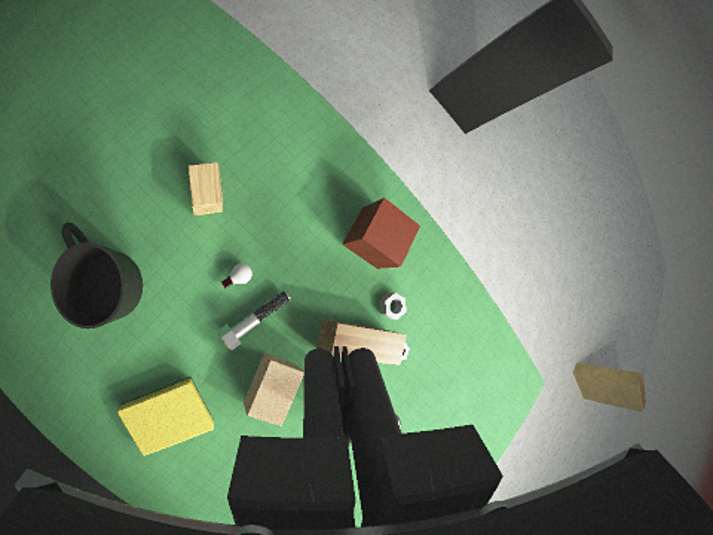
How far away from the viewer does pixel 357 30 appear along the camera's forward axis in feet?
4.546

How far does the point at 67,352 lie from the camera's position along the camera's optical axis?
0.270m

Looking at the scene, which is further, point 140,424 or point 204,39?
point 204,39

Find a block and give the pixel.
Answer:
(205, 187)

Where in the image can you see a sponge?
(167, 416)

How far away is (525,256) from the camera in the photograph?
178.9 centimetres

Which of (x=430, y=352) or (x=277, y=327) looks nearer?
(x=277, y=327)

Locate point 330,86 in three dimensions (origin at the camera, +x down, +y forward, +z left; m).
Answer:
(-0.802, 1.299, 0.096)

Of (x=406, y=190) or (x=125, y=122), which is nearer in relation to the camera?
(x=125, y=122)

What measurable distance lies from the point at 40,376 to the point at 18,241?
0.174 meters

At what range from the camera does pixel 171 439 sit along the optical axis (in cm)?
30.0

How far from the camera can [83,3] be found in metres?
0.261

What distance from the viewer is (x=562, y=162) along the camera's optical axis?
6.920 ft

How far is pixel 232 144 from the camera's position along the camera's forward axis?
1.216 feet

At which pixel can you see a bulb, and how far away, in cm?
[238,275], 34.8 cm

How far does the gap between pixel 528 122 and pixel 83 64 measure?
2416mm

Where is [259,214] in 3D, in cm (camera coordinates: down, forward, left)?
(-6.5, 38.3, 11.8)

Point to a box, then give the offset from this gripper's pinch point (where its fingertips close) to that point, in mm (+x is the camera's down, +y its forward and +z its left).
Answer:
[272, 390], offset (103, 238, 86)

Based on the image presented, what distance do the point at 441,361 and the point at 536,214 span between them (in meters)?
1.790

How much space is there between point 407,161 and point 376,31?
773mm

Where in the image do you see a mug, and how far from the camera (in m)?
(94, 283), 0.289 m

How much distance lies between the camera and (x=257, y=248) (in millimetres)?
380

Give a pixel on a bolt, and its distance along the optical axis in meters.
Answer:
(251, 320), 0.354 meters
